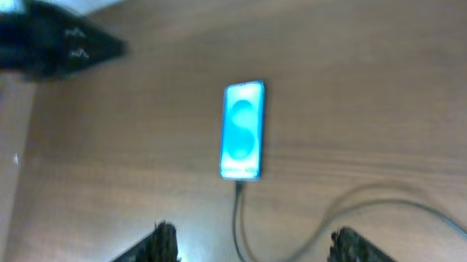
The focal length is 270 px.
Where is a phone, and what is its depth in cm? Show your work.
Pixel: (243, 99)
Endpoints: (239, 180), (245, 82)
Apparent span = √((245 - 239)² + (180 - 82)²) = 98 px
Real span ≈ 16.3 cm
Distance = focal length · real span / apparent span = 270 · 16.3 / 98 = 44.9 cm
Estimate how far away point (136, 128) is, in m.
0.572
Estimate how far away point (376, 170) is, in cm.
34.2
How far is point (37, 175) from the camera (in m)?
0.733
